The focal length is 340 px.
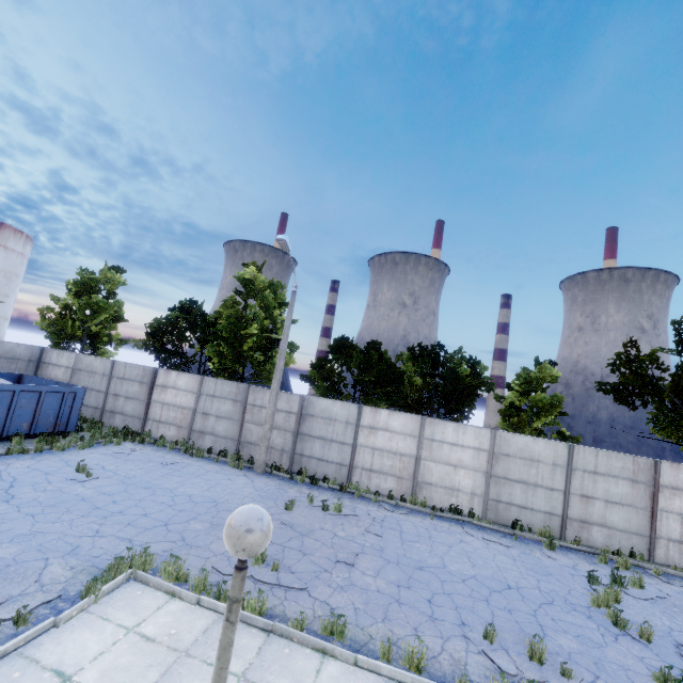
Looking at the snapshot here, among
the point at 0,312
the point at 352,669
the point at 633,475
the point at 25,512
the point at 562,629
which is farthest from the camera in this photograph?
the point at 0,312

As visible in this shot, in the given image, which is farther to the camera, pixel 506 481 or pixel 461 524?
pixel 506 481

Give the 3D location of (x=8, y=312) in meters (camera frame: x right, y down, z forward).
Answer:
(-43.79, -3.85, 44.84)

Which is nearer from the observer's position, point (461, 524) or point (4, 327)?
point (461, 524)

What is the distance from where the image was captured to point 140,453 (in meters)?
15.3

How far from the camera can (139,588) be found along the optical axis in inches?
255

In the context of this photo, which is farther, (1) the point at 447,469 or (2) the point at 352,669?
(1) the point at 447,469

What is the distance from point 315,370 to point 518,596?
13231mm

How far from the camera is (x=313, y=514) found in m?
11.4

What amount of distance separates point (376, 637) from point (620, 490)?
40.0 feet

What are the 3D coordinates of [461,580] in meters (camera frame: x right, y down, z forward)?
(3.14, 6.23, 8.92)

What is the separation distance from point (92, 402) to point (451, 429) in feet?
64.5

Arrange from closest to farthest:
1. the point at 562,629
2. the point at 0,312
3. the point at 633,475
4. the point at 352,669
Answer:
1. the point at 352,669
2. the point at 562,629
3. the point at 633,475
4. the point at 0,312

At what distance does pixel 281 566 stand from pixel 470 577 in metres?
5.07

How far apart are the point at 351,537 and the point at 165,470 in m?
8.02

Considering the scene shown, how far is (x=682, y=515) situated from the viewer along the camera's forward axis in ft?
41.5

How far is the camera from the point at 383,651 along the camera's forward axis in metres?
5.81

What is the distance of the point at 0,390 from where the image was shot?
13.2 metres

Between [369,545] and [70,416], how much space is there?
1497 cm

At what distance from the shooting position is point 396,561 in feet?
30.5

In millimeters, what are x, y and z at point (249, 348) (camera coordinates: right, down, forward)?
(-5068, 381, 18750)

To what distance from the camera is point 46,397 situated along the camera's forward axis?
48.8 ft

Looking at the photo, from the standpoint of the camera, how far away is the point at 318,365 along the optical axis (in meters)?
18.5
